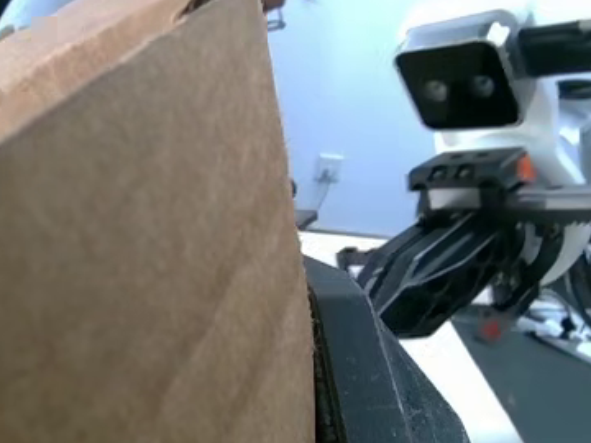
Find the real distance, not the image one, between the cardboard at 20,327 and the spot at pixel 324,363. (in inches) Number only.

1.3

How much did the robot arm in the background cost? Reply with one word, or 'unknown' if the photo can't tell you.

Unknown

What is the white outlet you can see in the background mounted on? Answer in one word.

Wall

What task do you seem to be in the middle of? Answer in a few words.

Handling a cardboard box

